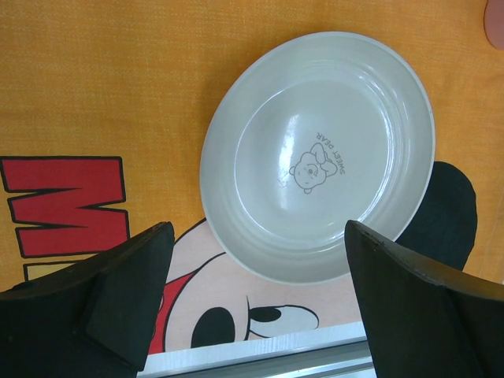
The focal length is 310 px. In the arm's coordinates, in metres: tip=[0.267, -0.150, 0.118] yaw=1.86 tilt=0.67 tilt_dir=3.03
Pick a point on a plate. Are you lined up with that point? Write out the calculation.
Plate: at (315, 158)
Going straight down, the gripper lands at: (225, 186)
Error right in the picture ≈ 0.078 m
Error up in the picture ≈ 0.016 m
Picture right, in the arm's axes = (cos(yaw), sin(yaw)) = (cos(1.86), sin(1.86)) = (-0.285, 0.958)
Picture up, in the arm's axes = (-sin(yaw), cos(yaw)) = (-0.958, -0.285)
Move = error right · picture right + error up · picture up = 0.078 · (-0.285, 0.958) + 0.016 · (-0.958, -0.285) = (-0.038, 0.070) m
New position = tip + move = (0.267, -0.150) + (-0.038, 0.070) = (0.229, -0.080) m
Distance to move = √((-0.038)² + 0.070²) = 0.080 m
Lined up (within 0.02 m)? 0.080 ≥ 0.02, so no
